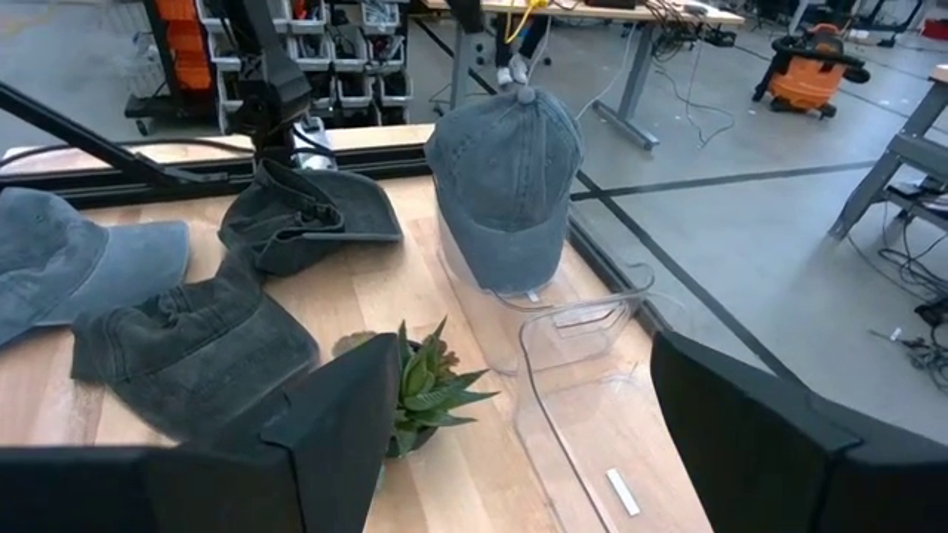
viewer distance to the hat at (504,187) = 43 centimeters
